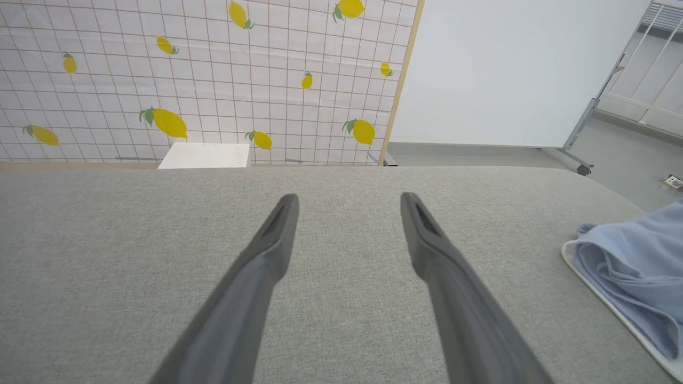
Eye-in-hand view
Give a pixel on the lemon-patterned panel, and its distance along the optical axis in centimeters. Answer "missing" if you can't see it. (202, 74), 68 cm
